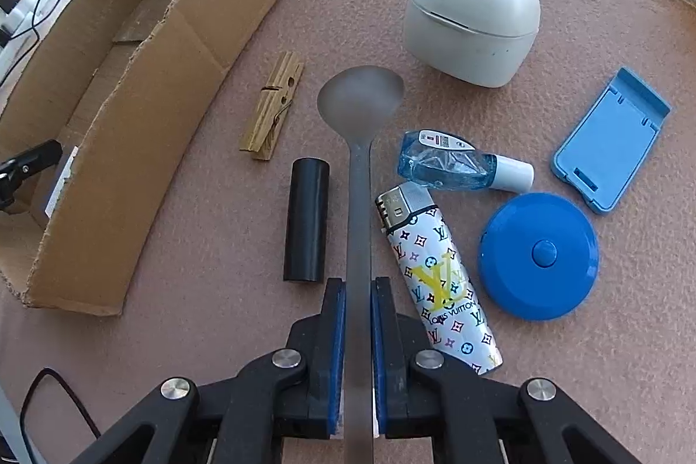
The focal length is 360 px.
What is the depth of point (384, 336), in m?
0.09
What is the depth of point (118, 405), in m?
0.14
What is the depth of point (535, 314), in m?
0.12
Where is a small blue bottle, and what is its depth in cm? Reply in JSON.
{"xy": [435, 159], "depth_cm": 13.1}
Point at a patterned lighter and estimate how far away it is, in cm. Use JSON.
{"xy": [438, 283], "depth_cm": 12.9}
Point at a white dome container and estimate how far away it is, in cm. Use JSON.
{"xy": [474, 14], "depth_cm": 11.4}
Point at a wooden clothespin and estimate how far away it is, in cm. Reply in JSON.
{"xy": [276, 96], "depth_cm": 16.9}
